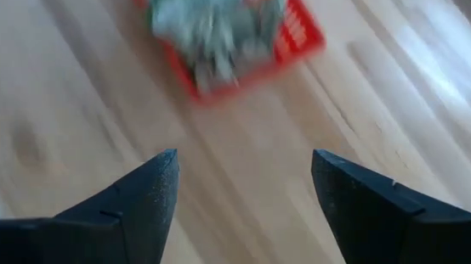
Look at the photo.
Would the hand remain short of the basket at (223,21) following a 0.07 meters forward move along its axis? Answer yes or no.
yes

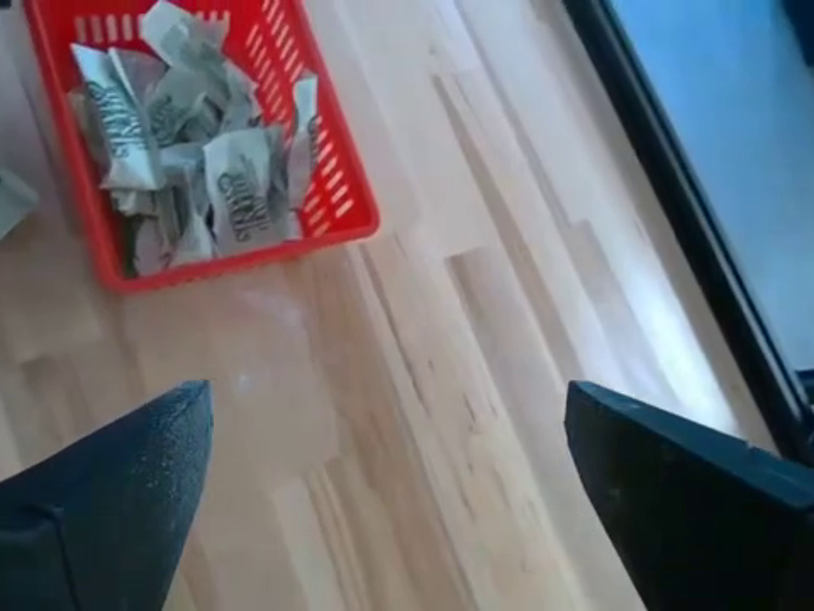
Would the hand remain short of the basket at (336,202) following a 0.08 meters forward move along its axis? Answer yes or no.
yes

